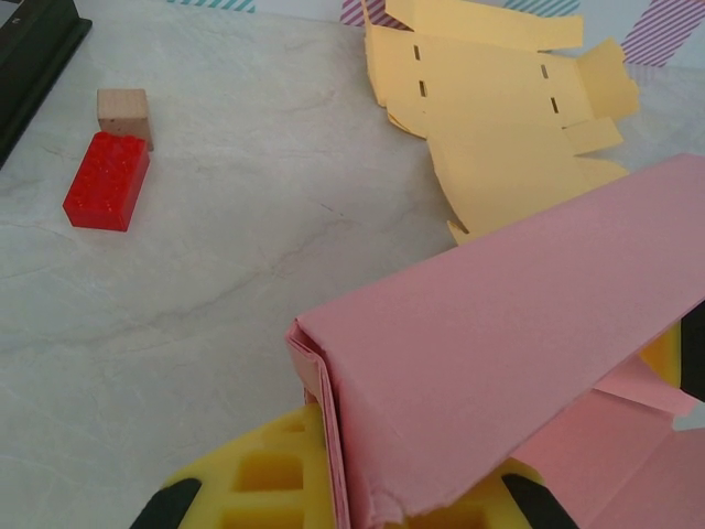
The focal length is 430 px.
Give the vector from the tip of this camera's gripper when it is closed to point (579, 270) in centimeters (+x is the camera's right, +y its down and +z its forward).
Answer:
(5.0, -3.4, 0.1)

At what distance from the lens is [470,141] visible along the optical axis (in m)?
0.386

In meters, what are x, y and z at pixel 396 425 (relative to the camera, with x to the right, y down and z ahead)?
(0.007, 0.023, 0.063)

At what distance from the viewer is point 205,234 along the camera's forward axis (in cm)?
27.8

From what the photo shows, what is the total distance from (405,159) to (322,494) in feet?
1.074

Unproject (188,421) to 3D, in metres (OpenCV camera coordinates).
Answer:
(-0.079, 0.078, 0.216)

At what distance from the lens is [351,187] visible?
0.328 meters

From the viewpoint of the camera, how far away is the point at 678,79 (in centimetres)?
55.1

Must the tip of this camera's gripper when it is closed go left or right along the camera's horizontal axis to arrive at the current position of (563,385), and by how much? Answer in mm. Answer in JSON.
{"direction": "right", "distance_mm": 34}

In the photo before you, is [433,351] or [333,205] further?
[333,205]

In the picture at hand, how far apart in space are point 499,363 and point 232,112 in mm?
328

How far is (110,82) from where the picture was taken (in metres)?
0.336

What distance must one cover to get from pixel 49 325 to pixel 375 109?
29.7cm

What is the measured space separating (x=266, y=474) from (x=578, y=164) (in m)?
0.420

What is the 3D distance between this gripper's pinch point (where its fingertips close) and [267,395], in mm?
149

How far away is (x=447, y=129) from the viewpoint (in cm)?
38.9

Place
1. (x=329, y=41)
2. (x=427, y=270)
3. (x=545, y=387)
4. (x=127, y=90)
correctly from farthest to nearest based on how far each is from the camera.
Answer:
(x=329, y=41)
(x=127, y=90)
(x=427, y=270)
(x=545, y=387)

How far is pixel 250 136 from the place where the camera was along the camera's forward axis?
1.100ft

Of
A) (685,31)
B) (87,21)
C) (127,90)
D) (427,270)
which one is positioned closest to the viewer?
(427,270)

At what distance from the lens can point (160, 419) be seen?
0.213m

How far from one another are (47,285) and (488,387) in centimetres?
25.4

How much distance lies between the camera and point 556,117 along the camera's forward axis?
433 millimetres

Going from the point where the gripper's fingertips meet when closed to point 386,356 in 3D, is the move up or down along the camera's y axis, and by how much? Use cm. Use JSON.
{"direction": "up", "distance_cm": 2.0}

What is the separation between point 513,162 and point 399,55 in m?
0.151

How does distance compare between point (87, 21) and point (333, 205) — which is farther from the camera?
point (87, 21)

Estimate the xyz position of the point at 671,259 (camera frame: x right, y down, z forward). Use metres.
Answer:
(0.075, -0.001, 0.099)
